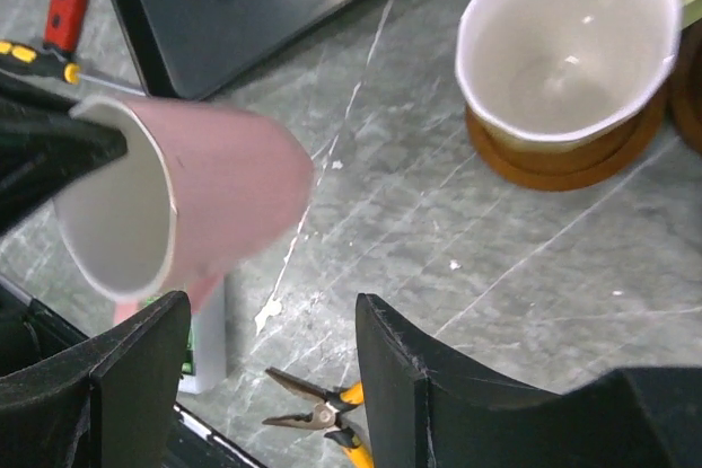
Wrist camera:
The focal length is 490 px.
the pink cup near (193,202) left/right of gripper ... left
the coaster near (552,171) left-right offset from the gripper axis ... 0.17 m to the right
remaining stroke from the jaw tips to the pink cup near (193,202) ... 0.05 m
